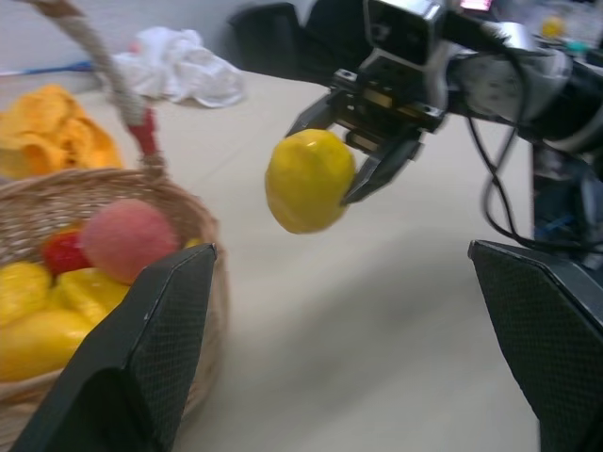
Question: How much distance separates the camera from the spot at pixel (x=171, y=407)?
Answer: 6.7 cm.

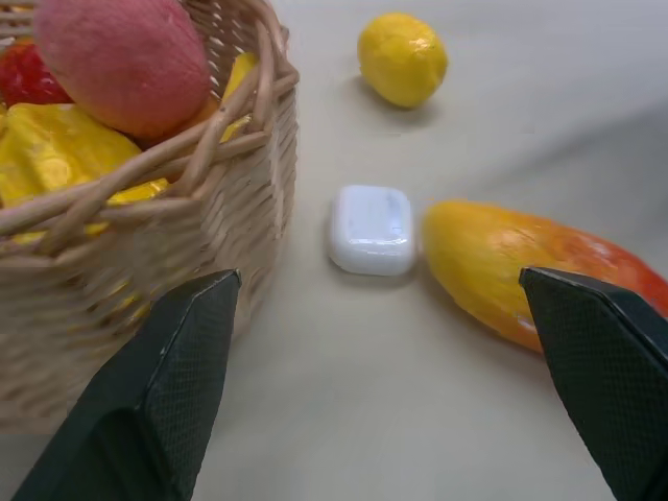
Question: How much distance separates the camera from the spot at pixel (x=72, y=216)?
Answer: 9.1 cm.

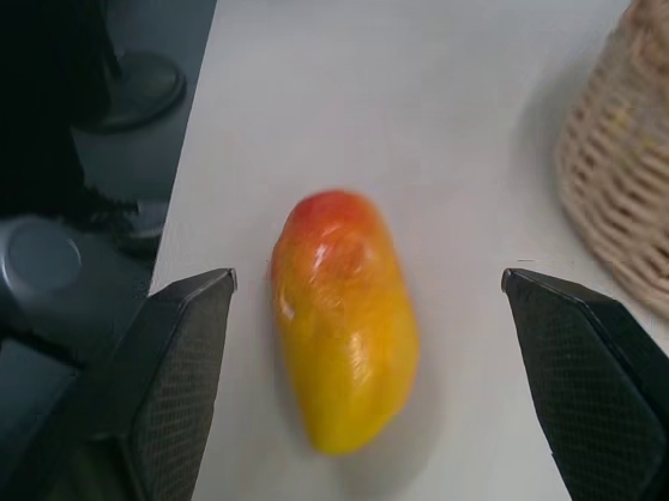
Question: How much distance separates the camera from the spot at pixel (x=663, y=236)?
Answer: 20.8 cm.

